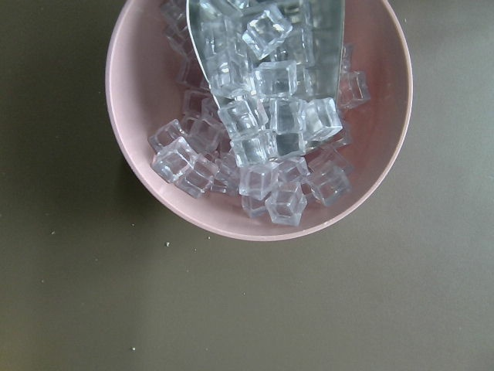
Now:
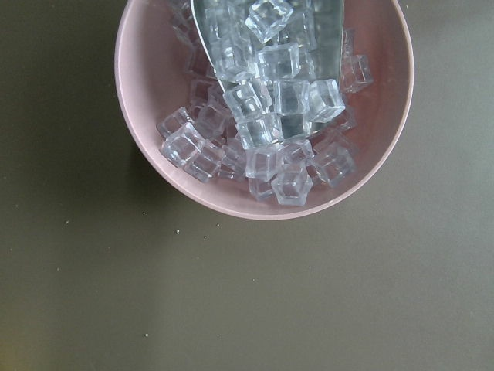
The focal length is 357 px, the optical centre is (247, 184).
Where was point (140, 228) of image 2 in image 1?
[129, 240]
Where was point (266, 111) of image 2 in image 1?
[262, 129]
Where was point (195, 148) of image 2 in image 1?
[187, 163]
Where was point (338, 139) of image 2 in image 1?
[334, 157]
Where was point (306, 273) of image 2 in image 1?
[297, 287]
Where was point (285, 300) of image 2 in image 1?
[276, 314]
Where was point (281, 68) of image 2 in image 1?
[278, 86]
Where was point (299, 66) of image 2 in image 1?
[297, 83]
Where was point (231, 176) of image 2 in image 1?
[224, 190]
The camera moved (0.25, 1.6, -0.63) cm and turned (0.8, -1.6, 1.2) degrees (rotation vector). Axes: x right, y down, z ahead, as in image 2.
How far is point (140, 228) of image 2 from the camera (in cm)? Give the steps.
Same point in image 1: (129, 240)
Lens distortion: small
Without the rotation = (129, 240) rotated by (-0.8, 1.6, -1.2) degrees = (141, 247)
Disparity in y = 247 - 228 = 19 px
Pixels from centre = 247 - 184 = 63 px
Depth = (focal length · move down - pixels from centre · move ahead) / disparity = (357 · 1.6 - 63 · (-0.63)) / 19 = (571.2 - (-39.69)) / 19 = 610.89 / 19 = 32.2 cm
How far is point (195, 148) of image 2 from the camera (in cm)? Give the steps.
Same point in image 1: (187, 163)
Lens distortion: small
Without the rotation = (187, 163) rotated by (-0.8, 1.6, -1.2) degrees = (197, 169)
Disparity in y = 169 - 148 = 21 px
Pixels from centre = 169 - 184 = -15 px
Depth = (focal length · move down - pixels from centre · move ahead) / disparity = (357 · 1.6 - (-15) · (-0.63)) / 21 = (571.2 - 9.45) / 21 = 561.75 / 21 = 26.8 cm
